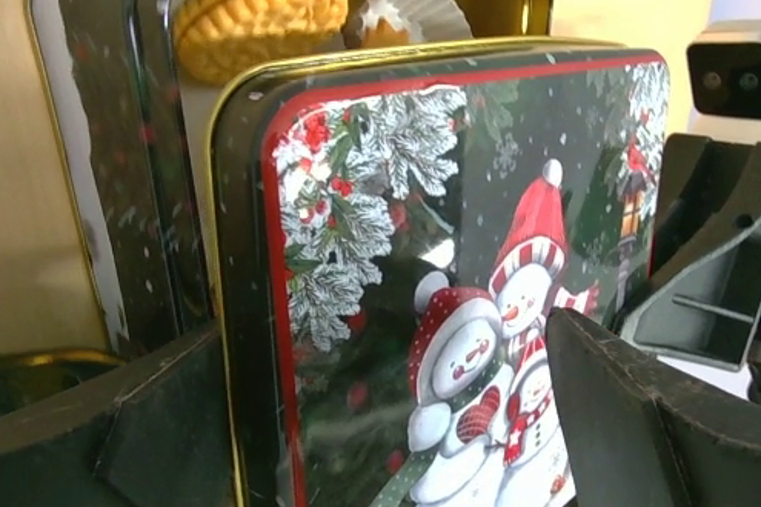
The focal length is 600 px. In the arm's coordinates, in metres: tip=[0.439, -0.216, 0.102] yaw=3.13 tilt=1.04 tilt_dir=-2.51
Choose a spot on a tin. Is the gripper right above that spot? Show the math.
Tin: at (412, 205)
Where the gripper would land: (402, 316)
Gap right in the picture ≈ -0.006 m
Gap up in the picture ≈ 0.032 m
Picture right, in the arm's axes = (cos(yaw), sin(yaw)) = (cos(3.13), sin(3.13)) = (-1.000, 0.012)
Picture up, in the arm's axes = (-sin(yaw), cos(yaw)) = (-0.012, -1.000)
Move = gap right × picture right + gap up × picture up = -0.006 × (-1.000, 0.012) + 0.032 × (-0.012, -1.000) = (0.006, -0.032) m
Target = tip + move = (0.439, -0.216) + (0.006, -0.032) = (0.445, -0.248) m
Distance to move = √(0.006² + (-0.032)²) = 0.033 m
Lined up (within 0.02 m)? 0.033 ≥ 0.02, so no
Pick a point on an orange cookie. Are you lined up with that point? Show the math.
Orange cookie: at (252, 16)
Where the gripper would land: (402, 316)
Gap right in the picture ≈ -0.003 m
Gap up in the picture ≈ 0.071 m
Picture right, in the arm's axes = (cos(yaw), sin(yaw)) = (cos(3.13), sin(3.13)) = (-1.000, 0.012)
Picture up, in the arm's axes = (-sin(yaw), cos(yaw)) = (-0.012, -1.000)
Move = gap right × picture right + gap up × picture up = -0.003 × (-1.000, 0.012) + 0.071 × (-0.012, -1.000) = (0.002, -0.071) m
Target = tip + move = (0.439, -0.216) + (0.002, -0.071) = (0.441, -0.287) m
Distance to move = √(0.002² + (-0.071)²) = 0.071 m
Lined up (within 0.02 m)? 0.071 ≥ 0.02, so no
